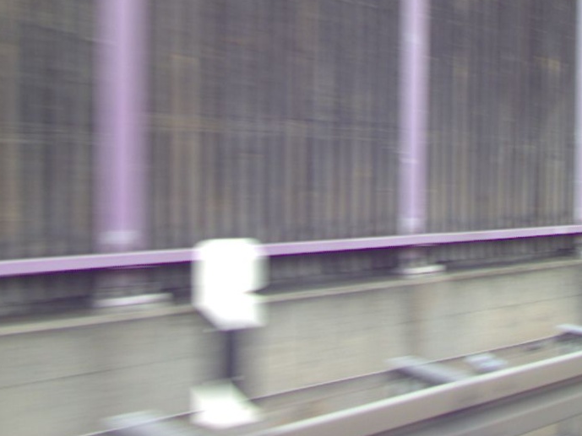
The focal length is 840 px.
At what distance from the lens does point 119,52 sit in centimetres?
375

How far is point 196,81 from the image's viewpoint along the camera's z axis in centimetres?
398

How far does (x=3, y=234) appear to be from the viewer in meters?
3.45

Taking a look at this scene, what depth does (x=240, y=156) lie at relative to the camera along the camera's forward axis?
4220 millimetres

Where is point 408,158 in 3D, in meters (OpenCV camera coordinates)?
(0.71, -0.35, 5.07)

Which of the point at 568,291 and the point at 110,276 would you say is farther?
the point at 568,291

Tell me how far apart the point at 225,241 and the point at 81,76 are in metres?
1.11

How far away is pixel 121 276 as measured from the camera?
3.82 metres

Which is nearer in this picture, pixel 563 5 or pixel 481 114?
pixel 481 114

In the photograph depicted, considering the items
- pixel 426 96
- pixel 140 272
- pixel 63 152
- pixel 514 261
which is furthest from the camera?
pixel 514 261

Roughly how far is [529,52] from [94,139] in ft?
11.2

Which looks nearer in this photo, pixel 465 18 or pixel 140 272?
pixel 140 272

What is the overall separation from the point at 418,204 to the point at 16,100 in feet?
8.43

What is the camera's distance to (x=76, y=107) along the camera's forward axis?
361 cm

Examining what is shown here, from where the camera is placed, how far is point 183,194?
4.02 metres

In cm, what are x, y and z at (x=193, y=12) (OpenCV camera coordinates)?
(-47, -95, 399)

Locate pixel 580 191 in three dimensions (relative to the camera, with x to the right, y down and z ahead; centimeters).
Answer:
(220, -20, 633)

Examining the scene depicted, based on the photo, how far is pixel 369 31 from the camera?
4738 millimetres

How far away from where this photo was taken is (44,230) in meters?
3.56

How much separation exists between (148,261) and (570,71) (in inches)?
150

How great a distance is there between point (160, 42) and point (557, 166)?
3414mm

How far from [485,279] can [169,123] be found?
2.43 meters

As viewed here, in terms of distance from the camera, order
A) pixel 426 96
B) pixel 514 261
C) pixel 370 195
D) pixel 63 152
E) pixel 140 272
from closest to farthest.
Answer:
pixel 63 152, pixel 140 272, pixel 370 195, pixel 426 96, pixel 514 261
